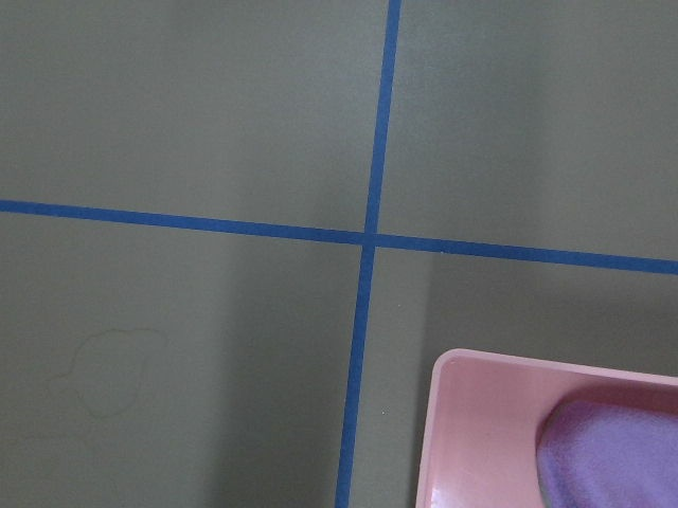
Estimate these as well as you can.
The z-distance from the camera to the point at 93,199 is 0.414 meters.
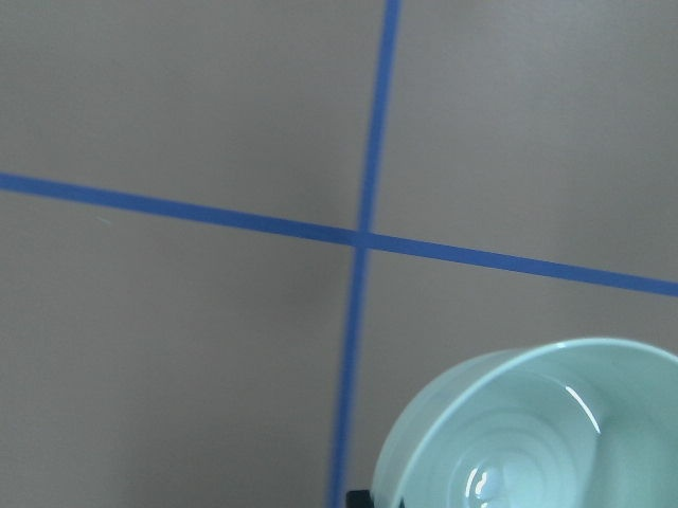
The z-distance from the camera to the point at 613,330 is 0.340 meters.
